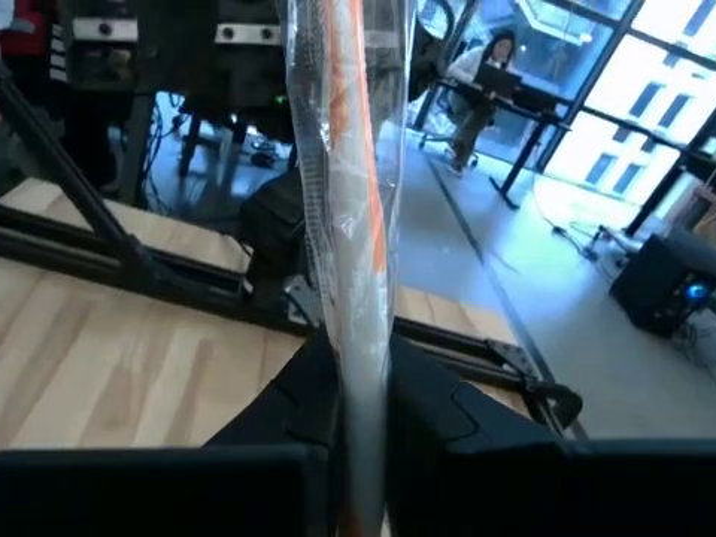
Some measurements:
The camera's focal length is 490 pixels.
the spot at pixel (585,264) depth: 349.7 centimeters
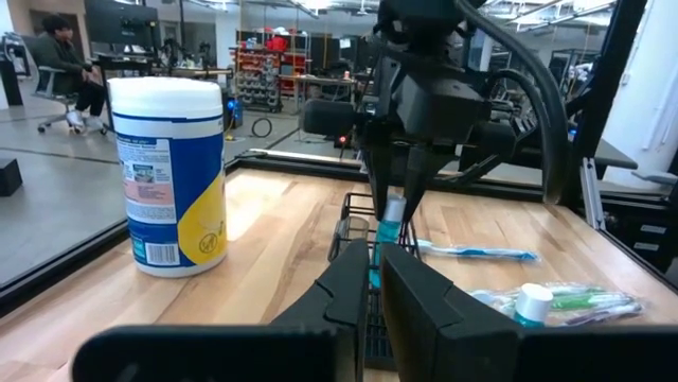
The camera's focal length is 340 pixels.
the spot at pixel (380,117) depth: 28.5 centimeters
